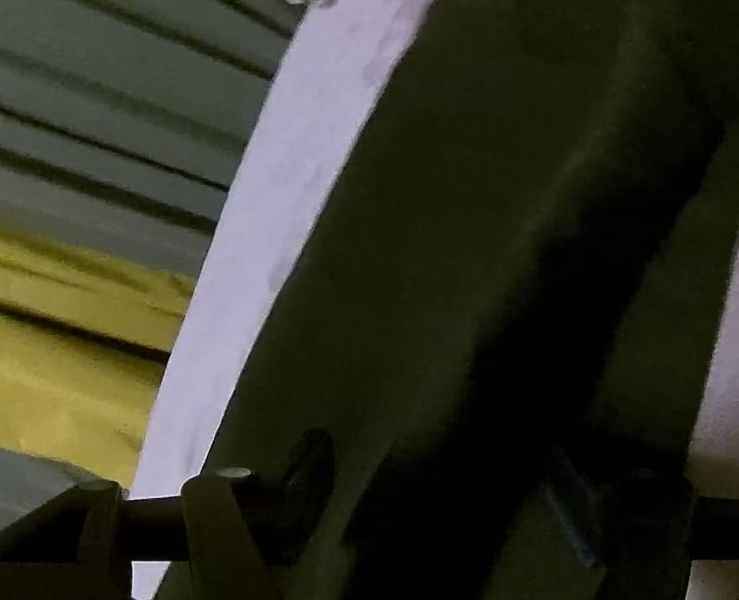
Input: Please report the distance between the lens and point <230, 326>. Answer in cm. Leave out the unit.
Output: 34.9
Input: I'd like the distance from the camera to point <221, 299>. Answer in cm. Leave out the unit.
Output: 37.6
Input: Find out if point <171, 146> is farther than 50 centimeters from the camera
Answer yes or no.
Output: yes
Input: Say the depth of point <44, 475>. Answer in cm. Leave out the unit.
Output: 94.5
